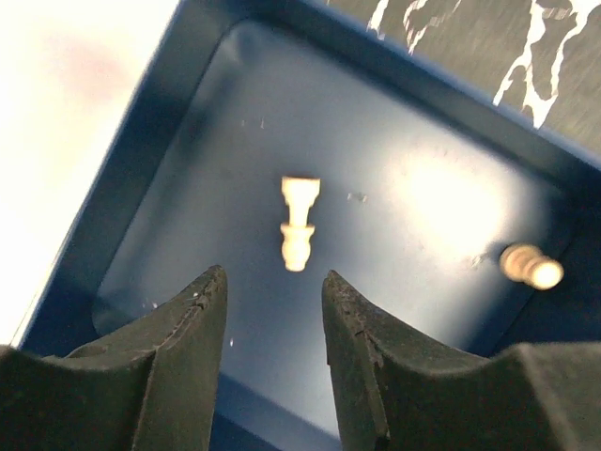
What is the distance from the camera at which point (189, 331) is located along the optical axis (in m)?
0.087

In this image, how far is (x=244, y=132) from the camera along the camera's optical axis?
0.190 metres

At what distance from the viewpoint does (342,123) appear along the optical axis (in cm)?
18.7

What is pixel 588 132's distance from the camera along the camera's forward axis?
7.24 inches

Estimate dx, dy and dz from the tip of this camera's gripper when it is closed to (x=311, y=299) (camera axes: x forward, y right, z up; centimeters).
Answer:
(5.1, 1.5, -1.7)

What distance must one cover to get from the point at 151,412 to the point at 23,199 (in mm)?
191

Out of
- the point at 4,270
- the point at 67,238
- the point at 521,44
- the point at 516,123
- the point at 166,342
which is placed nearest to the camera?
the point at 166,342

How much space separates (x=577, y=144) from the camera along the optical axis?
0.185 m

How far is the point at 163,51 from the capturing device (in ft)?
0.470

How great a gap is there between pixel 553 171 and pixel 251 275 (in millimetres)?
138

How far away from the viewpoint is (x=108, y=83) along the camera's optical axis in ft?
0.630

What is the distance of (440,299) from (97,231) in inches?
6.32

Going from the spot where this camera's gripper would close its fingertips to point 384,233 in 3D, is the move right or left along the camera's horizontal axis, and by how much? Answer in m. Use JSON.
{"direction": "right", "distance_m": 0.049}

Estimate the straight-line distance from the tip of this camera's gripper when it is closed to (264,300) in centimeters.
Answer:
5.6

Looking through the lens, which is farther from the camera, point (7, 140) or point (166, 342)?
point (7, 140)

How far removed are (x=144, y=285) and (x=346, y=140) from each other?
12.3 centimetres

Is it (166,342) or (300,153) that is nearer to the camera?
(166,342)

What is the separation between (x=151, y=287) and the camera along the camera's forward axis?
0.203m

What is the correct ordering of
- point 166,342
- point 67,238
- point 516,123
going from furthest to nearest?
point 67,238 > point 516,123 > point 166,342

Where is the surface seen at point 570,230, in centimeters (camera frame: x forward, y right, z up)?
(18.6, 12.1, -0.2)

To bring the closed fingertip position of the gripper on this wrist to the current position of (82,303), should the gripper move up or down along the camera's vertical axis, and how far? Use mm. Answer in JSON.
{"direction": "down", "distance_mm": 19}

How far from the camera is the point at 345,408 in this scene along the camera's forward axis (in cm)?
9.7

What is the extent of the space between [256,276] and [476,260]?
0.104 metres

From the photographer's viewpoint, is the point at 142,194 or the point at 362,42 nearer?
the point at 362,42

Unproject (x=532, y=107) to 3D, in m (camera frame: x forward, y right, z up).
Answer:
(0.184, 0.102, 0.052)

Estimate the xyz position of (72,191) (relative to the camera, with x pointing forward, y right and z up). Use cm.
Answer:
(20.1, -11.6, 1.7)

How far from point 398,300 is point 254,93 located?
119 millimetres
